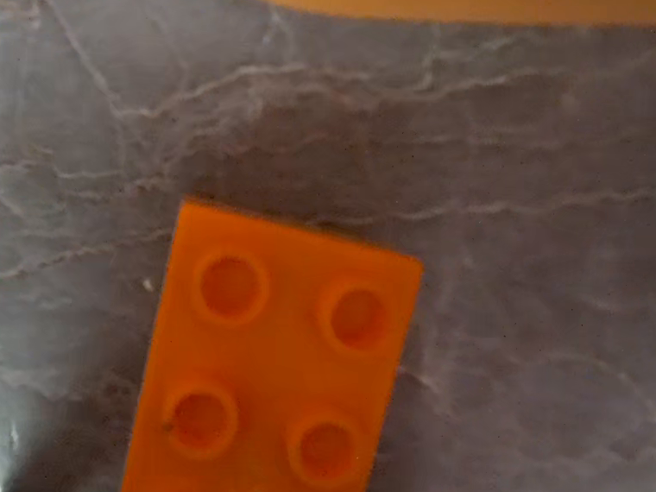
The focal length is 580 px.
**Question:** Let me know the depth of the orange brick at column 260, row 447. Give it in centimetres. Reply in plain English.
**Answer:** The estimated depth of the orange brick at column 260, row 447 from the camera is 7.6 cm.

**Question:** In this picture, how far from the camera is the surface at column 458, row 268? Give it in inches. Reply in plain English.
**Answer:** The camera is separated from the surface at column 458, row 268 by 4.0 in.

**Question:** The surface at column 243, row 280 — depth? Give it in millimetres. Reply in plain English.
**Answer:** The camera sees the surface at column 243, row 280 at a depth of 73 mm.

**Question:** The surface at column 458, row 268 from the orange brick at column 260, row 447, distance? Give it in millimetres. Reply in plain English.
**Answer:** The direct distance between the surface at column 458, row 268 and the orange brick at column 260, row 447 works out to 43 mm.

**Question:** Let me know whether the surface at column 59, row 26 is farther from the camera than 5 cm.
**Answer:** Yep

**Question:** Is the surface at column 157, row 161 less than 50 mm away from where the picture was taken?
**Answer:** Nope

